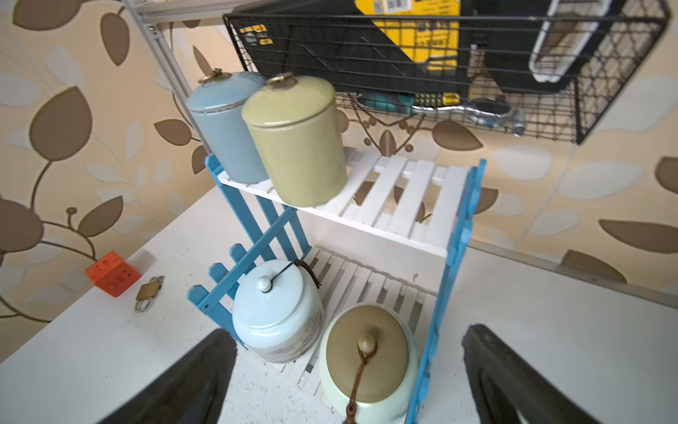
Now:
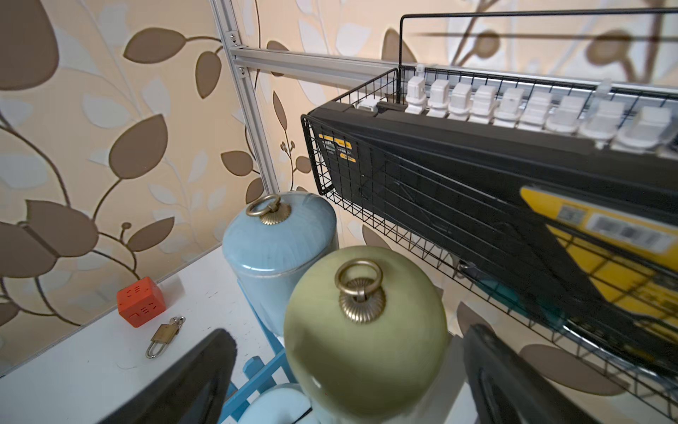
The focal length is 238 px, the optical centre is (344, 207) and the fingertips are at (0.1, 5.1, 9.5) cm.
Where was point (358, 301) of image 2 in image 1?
[281, 82]
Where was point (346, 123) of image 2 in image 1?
[256, 7]
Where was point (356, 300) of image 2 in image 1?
[279, 84]
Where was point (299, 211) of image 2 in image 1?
[237, 77]
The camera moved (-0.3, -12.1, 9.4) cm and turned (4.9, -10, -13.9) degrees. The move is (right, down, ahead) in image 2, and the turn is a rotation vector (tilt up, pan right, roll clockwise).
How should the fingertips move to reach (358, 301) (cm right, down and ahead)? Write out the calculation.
Match in image 1: (281, 82)
Lens distortion: small, but non-square pixels can throw off triangulation
Depth ~ 10.9 cm
Right of the camera ~ 0.6 cm
Down from the camera ~ 4.0 cm
Offset = (right, down, depth) - fingertips = (0.6, 4.0, 10.9) - (0.1, 5.1, 9.5) = (0.5, -1.1, 1.4) cm
If I closed now, would that point be between the fingertips? no
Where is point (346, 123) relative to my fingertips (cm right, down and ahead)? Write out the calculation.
Match in image 1: (256, 7)
Lens distortion: small, but non-square pixels can throw off triangulation
Depth ~ 17.4 cm
Right of the camera ~ 0.1 cm
Down from the camera ~ -5.7 cm
Offset = (right, down, depth) - fingertips = (0.1, -5.7, 17.4) - (0.1, 5.1, 9.5) = (0.0, -10.8, 7.9) cm
If I closed now, would that point be between the fingertips? no
